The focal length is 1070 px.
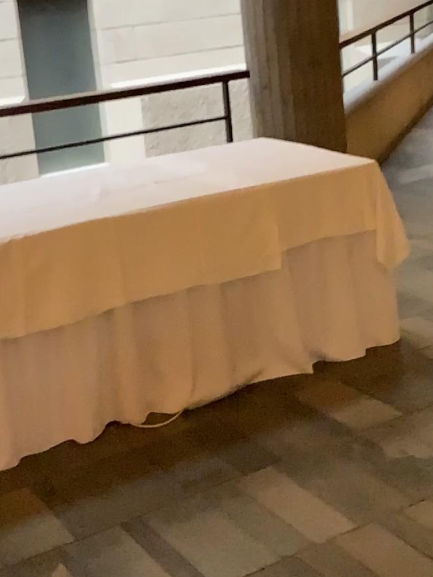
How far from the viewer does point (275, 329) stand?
157 inches

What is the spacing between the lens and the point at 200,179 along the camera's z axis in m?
4.00

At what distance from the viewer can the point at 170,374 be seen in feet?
12.6

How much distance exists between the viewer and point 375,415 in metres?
3.66

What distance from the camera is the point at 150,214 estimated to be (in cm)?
366

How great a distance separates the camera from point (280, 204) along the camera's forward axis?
391 cm

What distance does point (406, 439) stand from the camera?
346 centimetres

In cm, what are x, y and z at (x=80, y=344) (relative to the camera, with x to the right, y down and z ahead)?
(-45, 18, 364)

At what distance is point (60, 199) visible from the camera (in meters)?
3.81

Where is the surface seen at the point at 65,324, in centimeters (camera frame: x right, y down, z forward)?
(-49, 11, 358)

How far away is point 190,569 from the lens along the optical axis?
2898 mm
